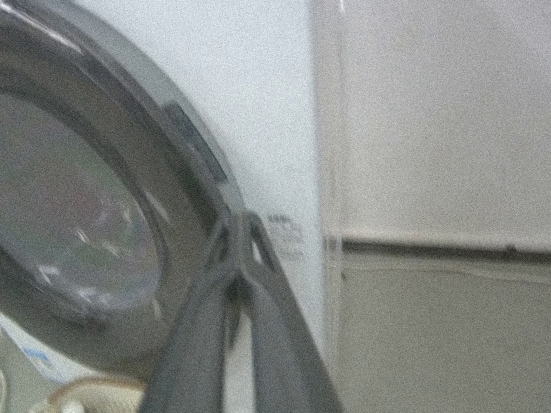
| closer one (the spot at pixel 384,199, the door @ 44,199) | The door @ 44,199. |
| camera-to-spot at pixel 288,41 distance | 19.8 cm. |
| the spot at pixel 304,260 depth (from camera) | 28.7 cm. |
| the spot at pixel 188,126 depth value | 22.5 cm. |
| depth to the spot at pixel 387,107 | 72.5 cm. |
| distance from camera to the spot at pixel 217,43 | 20.7 cm. |
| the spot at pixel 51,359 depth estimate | 56.5 cm. |
